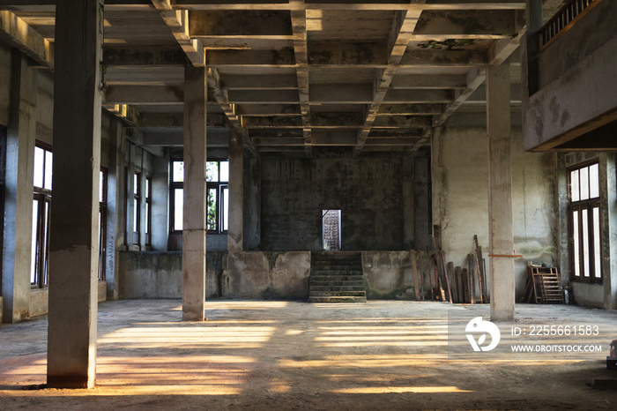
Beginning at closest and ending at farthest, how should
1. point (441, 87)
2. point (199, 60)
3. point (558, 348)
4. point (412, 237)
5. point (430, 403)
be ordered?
1. point (430, 403)
2. point (558, 348)
3. point (199, 60)
4. point (441, 87)
5. point (412, 237)

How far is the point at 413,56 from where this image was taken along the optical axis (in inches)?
462

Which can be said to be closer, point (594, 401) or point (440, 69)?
point (594, 401)

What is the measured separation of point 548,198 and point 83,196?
48.9ft

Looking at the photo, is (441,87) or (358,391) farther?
(441,87)

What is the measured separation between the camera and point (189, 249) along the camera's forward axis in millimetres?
11945

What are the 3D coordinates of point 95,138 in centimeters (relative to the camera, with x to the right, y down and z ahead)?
(-230, -73, 610)

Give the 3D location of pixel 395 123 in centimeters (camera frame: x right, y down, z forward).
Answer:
(267, -254, 1738)

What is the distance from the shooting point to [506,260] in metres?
11.6

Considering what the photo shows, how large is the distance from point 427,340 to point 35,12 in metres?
9.07

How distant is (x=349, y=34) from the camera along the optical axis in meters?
11.3

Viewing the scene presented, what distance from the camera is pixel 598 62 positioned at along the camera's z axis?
5.73 meters

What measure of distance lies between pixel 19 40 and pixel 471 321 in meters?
10.6

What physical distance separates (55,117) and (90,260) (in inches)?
61.9

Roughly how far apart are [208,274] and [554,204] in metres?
10.8

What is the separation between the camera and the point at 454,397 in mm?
5637

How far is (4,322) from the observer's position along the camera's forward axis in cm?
1164

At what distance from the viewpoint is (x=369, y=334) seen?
1002cm

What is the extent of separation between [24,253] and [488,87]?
34.6ft

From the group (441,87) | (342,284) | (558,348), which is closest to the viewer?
(558,348)

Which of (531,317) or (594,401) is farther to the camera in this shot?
(531,317)

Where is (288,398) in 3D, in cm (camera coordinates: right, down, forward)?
(-20, 192, 562)

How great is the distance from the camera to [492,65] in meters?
11.9
